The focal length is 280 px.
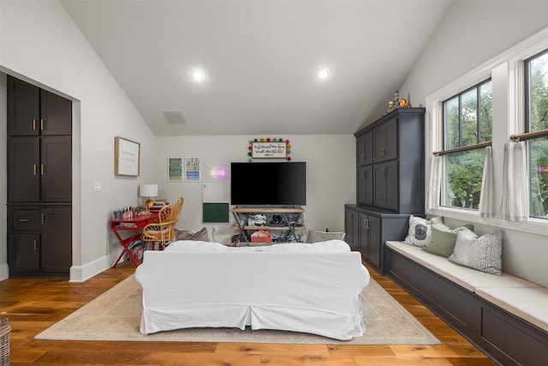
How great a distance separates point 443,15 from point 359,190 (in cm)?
283

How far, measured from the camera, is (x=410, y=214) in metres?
3.59

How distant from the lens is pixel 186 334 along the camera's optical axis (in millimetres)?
2150

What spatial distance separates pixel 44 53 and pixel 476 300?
4.58m

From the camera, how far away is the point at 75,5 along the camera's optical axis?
3240 mm

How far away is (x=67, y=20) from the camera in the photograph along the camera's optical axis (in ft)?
10.8

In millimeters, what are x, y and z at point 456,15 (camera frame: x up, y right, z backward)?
(1886, 2054, -3113)

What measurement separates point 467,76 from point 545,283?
6.68 feet

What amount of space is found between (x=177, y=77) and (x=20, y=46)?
1.89m

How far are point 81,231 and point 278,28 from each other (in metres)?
3.56

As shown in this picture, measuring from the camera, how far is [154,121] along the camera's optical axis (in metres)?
5.14

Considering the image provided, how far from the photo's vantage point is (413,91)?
404 centimetres

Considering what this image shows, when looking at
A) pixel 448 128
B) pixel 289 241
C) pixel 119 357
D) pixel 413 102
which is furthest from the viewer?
pixel 289 241

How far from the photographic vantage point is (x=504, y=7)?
246 centimetres

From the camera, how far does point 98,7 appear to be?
3293 mm

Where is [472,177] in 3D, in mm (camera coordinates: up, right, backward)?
(64, 2133, -2980)

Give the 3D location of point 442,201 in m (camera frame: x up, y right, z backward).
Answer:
(-0.24, 2.11, -3.47)

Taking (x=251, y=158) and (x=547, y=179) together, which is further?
(x=251, y=158)

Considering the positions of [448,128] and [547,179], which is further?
[448,128]

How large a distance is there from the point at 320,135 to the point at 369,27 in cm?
227

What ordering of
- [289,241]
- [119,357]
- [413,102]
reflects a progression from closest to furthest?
[119,357] → [413,102] → [289,241]

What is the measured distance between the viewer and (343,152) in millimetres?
5555
